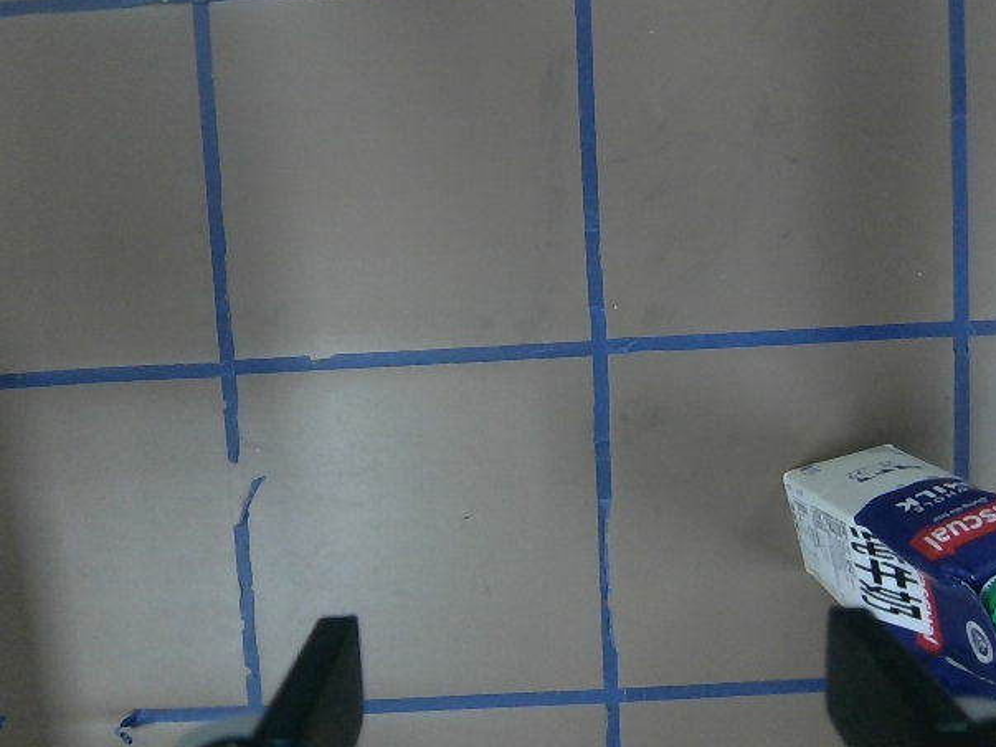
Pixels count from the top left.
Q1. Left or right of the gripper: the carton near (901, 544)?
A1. With respect to the fingers, the carton near (901, 544) is located on the right.

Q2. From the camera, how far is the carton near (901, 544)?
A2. The carton near (901, 544) is at a depth of 36.2 cm.

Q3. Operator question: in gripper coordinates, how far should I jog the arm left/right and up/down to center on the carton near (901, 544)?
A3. In the end effector's frame, pointing the fingers straight at the carton near (901, 544) calls for a shift of 16.2 cm to the right and 5.6 cm down.

